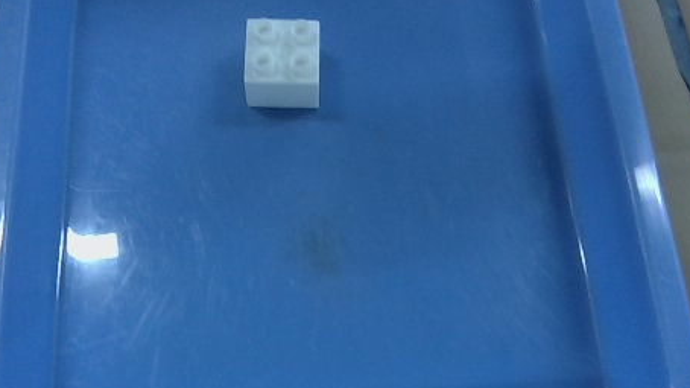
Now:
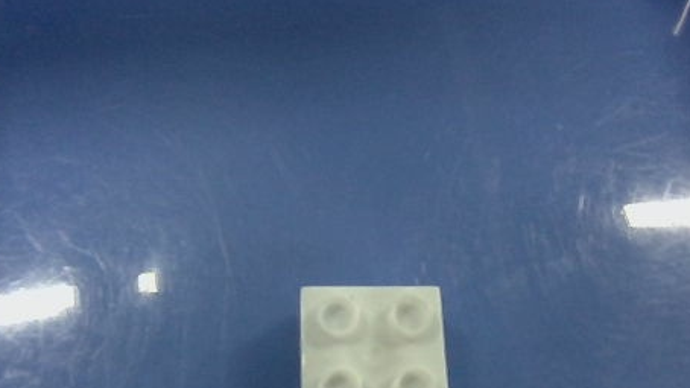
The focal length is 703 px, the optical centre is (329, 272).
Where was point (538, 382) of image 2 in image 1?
[377, 81]
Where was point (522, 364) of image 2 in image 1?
[369, 72]
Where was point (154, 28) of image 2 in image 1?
out of view
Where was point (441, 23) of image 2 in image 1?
out of view
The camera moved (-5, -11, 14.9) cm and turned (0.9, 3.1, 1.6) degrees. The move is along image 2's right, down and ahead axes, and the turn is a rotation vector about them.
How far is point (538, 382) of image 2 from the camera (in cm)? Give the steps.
Same point in image 1: (377, 81)
Lens distortion: small
Corrected for the turn = (377, 81) rotated by (-0.9, -3.1, -1.6) degrees = (334, 92)
Parallax in y = 92 - 382 = -290 px
Pixels from centre = 92 - 272 = -180 px
Depth = (focal length * move down - pixels from centre * move ahead) / parallax = (703 * (-11) - (-180) * 14.9) / (-290) = (-7733 - (-2682)) / (-290) = -5051 / (-290) = 17.4 cm
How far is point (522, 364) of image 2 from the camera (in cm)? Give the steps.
Same point in image 1: (369, 72)
Lens distortion: small
Corrected for the turn = (369, 72) rotated by (-0.9, -3.1, -1.6) degrees = (325, 84)
Parallax in y = 84 - 364 = -280 px
Pixels from centre = 84 - 272 = -188 px
Depth = (focal length * move down - pixels from centre * move ahead) / parallax = (703 * (-11) - (-188) * 14.9) / (-280) = (-7733 - (-2801.2)) / (-280) = -4931.8 / (-280) = 17.6 cm
